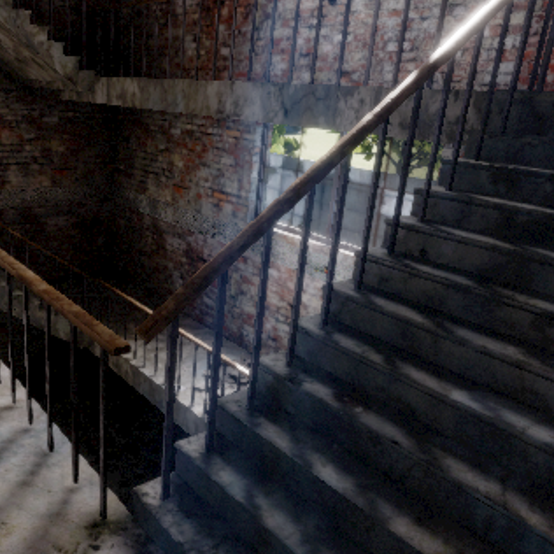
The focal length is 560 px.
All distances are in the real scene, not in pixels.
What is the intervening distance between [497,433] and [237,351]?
607cm

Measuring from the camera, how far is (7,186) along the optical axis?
868 cm

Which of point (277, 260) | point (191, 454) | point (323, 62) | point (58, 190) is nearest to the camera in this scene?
point (191, 454)

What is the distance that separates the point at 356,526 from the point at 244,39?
6.51m

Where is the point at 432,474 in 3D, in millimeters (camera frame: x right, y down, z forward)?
(496, 651, 1913)

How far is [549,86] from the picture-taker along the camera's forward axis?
477cm

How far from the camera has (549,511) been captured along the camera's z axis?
5.75ft

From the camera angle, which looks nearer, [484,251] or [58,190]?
[484,251]

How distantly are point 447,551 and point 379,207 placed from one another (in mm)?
24602

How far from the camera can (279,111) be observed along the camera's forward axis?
4.67 meters

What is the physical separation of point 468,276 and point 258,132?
5189mm

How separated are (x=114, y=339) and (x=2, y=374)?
167cm

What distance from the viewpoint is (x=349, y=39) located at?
6.03 metres

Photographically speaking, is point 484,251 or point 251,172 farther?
point 251,172

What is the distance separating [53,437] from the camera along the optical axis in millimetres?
2538

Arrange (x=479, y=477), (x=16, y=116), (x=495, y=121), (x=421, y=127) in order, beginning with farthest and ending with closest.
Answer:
(x=16, y=116)
(x=421, y=127)
(x=495, y=121)
(x=479, y=477)

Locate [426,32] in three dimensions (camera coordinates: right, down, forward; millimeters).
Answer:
(1335, -2247, 5426)

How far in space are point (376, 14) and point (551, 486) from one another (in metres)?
3.28

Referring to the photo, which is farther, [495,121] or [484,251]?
[495,121]

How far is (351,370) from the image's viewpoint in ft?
7.76

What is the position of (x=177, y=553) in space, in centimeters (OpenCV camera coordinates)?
(-37, 101, 201)

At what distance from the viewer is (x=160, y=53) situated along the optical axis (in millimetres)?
8459

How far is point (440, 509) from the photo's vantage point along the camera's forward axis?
1907 millimetres
